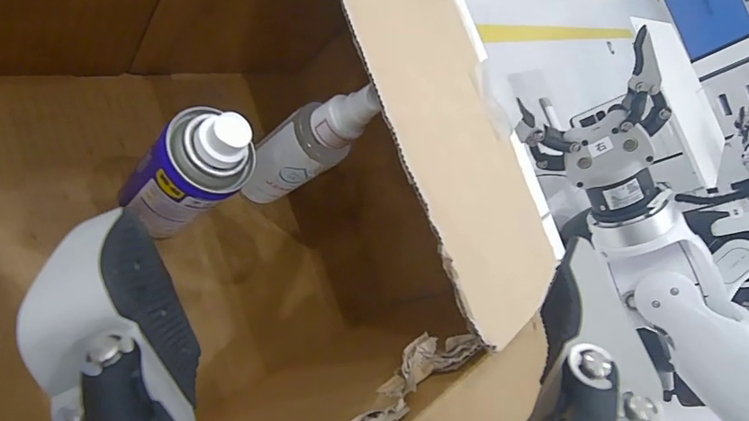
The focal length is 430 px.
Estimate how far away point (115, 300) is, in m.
0.077
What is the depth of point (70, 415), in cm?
7.4
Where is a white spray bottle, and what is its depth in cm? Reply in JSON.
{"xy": [313, 140], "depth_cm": 24.1}
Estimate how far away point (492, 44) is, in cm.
211.0
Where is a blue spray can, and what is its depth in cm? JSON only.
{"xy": [201, 160], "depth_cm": 19.0}
